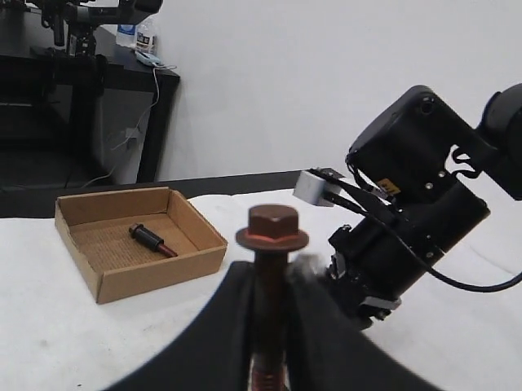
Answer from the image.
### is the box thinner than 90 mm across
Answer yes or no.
No.

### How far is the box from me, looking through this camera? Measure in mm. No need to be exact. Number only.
438

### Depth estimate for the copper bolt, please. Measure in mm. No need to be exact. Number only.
99

